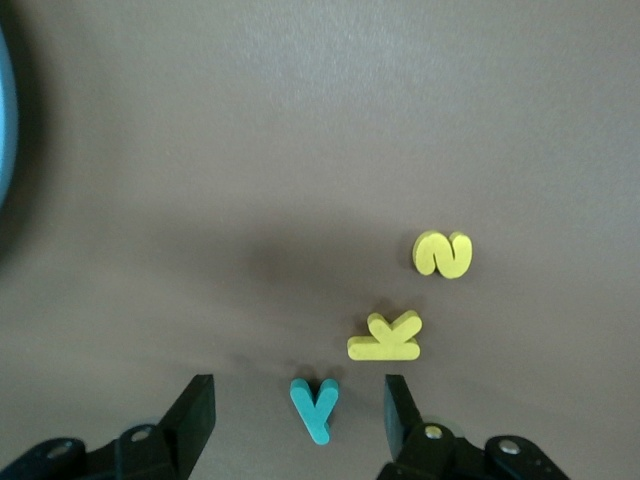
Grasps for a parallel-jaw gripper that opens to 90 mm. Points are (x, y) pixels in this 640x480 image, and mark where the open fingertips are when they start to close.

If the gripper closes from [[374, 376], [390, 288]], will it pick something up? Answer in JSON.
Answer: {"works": true}

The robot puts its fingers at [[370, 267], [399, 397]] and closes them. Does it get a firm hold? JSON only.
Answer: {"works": true}

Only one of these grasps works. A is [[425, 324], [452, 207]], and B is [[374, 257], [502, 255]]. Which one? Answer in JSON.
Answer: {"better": "B", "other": "blocked"}

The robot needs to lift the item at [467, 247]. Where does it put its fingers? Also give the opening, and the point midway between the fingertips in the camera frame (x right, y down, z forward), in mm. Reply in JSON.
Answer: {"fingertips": [[387, 252], [489, 253]], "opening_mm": 46, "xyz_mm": [52, 4, 173]}

